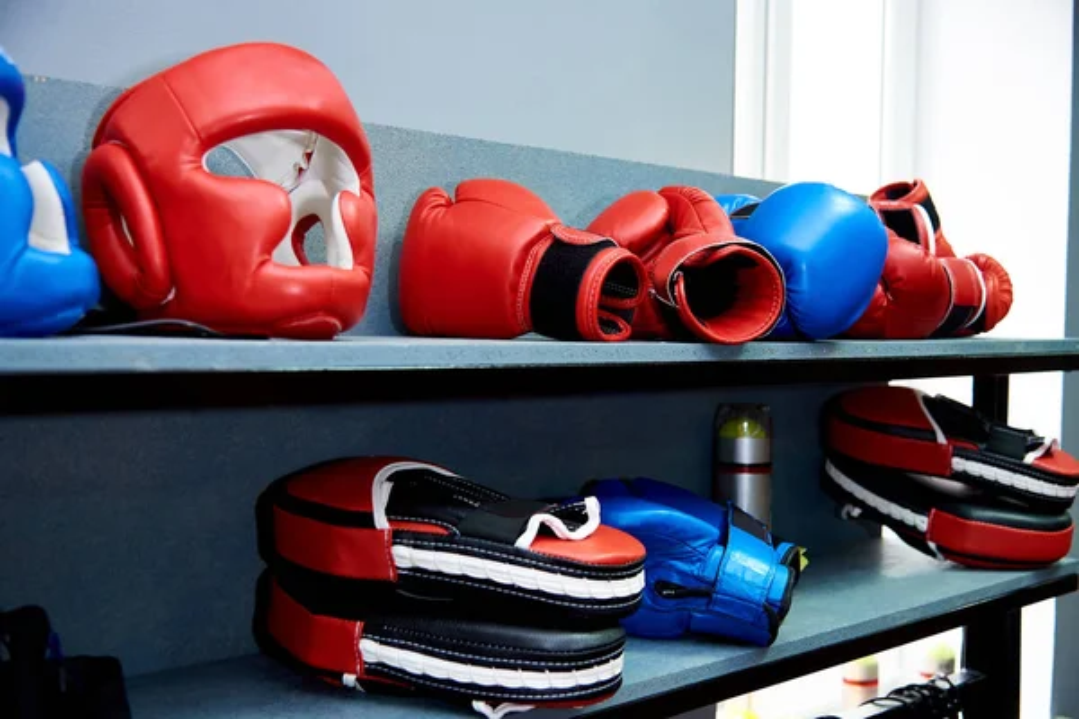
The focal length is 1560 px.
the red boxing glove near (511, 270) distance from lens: 5 ft.
